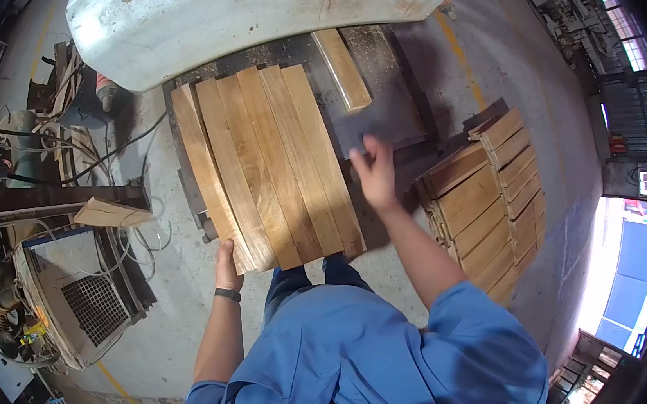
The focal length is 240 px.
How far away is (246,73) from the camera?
47.9 cm

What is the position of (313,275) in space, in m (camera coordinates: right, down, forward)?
(-0.058, 0.445, 1.421)

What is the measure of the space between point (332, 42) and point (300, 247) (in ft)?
1.68

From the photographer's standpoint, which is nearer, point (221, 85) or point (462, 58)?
point (221, 85)

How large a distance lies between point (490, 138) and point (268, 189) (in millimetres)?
1372

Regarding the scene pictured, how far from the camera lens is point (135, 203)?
1140 mm

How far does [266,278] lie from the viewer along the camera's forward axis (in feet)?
4.72

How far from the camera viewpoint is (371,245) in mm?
1560

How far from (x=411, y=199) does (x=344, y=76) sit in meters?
1.04

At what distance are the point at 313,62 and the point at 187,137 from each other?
36.9cm

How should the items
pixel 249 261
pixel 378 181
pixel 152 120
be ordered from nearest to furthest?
1. pixel 378 181
2. pixel 249 261
3. pixel 152 120

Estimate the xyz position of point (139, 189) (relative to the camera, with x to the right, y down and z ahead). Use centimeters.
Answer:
(-119.2, -8.7, 122.6)

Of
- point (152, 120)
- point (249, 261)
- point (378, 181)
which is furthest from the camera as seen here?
point (152, 120)

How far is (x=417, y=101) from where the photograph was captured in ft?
2.00

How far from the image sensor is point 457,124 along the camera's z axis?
1589 millimetres

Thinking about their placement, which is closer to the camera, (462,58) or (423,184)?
(423,184)

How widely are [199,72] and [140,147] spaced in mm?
1064

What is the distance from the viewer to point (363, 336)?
11.88 inches

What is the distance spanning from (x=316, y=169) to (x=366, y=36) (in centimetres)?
44.3

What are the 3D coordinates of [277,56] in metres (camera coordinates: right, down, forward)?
(-0.118, -0.381, 0.538)

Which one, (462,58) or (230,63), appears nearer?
(230,63)

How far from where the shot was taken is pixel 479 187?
4.054 ft

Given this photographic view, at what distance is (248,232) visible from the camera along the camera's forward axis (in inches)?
20.02
